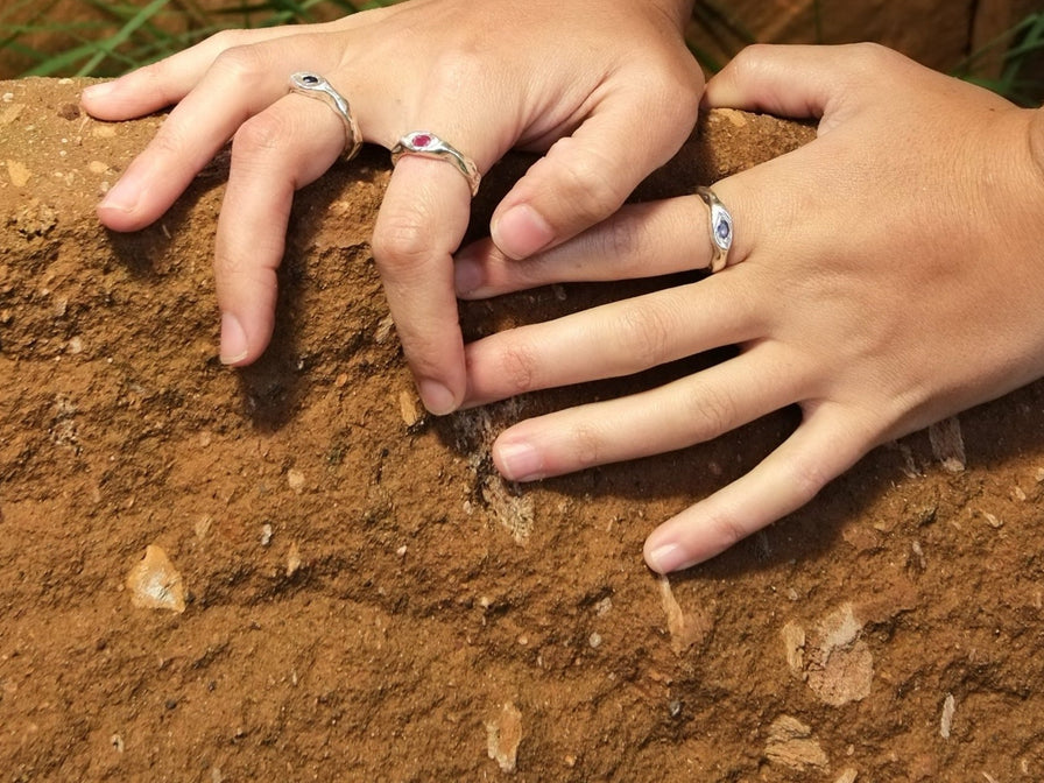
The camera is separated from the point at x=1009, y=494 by 51.5 centimeters.
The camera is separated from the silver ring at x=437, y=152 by 47.6 centimeters.
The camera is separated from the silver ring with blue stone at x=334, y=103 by 48.9 centimeters.
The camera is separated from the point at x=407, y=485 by 49.7 centimeters.
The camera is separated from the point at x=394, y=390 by 49.8 centimeters.
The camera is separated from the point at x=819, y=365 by 49.1 centimeters.
